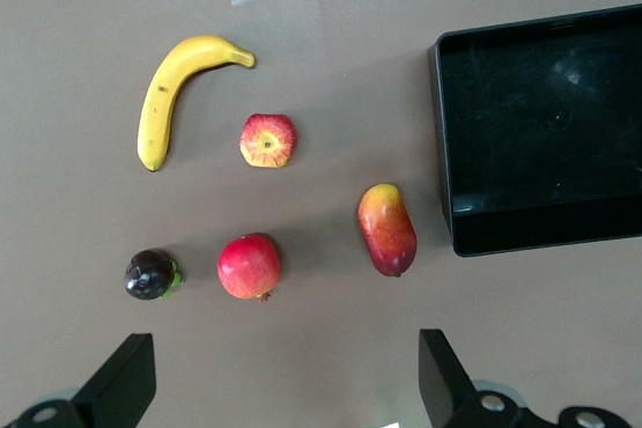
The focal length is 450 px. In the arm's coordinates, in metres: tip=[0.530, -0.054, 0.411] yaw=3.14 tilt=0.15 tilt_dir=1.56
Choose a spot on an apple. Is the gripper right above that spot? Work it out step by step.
Apple: at (270, 134)
Spot straight below the gripper: (310, 141)
Offset right in the picture ≈ -0.044 m
Offset up in the picture ≈ 0.019 m
Picture right, in the arm's axes = (cos(yaw), sin(yaw)) = (cos(3.14), sin(3.14)) = (-1.000, 0.002)
Picture up, in the arm's axes = (-sin(yaw), cos(yaw)) = (-0.002, -1.000)
Move = offset right × picture right + offset up × picture up = -0.044 × (-1.000, 0.002) + 0.019 × (-0.002, -1.000) = (0.044, -0.019) m
Goal = tip + move = (0.530, -0.054) + (0.044, -0.019) = (0.574, -0.073) m
Length of the move = √(0.044² + (-0.019)²) = 0.048 m
Lined up (within 0.02 m)? 0.048 ≥ 0.02, so no
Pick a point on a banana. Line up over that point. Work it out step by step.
Banana: at (197, 53)
Spot straight below the gripper: (310, 141)
Offset right in the picture ≈ -0.126 m
Offset up in the picture ≈ 0.111 m
Picture right, in the arm's axes = (cos(yaw), sin(yaw)) = (cos(3.14), sin(3.14)) = (-1.000, 0.002)
Picture up, in the arm's axes = (-sin(yaw), cos(yaw)) = (-0.002, -1.000)
Move = offset right × picture right + offset up × picture up = -0.126 × (-1.000, 0.002) + 0.111 × (-0.002, -1.000) = (0.126, -0.111) m
Goal = tip + move = (0.530, -0.054) + (0.126, -0.111) = (0.656, -0.165) m
Length of the move = √(0.126² + (-0.111)²) = 0.168 m
Lined up before the move (within 0.02 m)? 0.168 ≥ 0.02, so no
